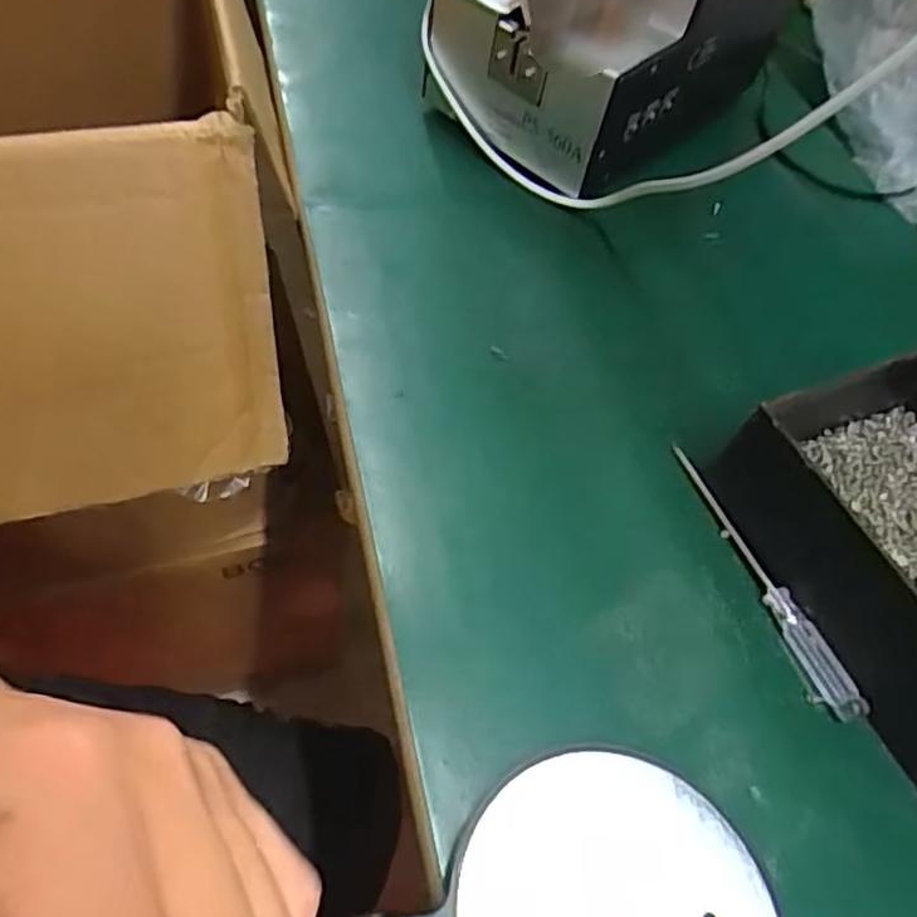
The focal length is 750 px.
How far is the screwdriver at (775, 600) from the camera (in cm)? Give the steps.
Edge pixels: (672, 445), (862, 719)
True size parallel to the image plane ≈ 13.0 cm
Size in the image = √((862 - 672)² + (719 - 445)²) = 333 px
Distance = focal length · true size / size in the image = 750 · 13.0 / 333 = 29.3 cm
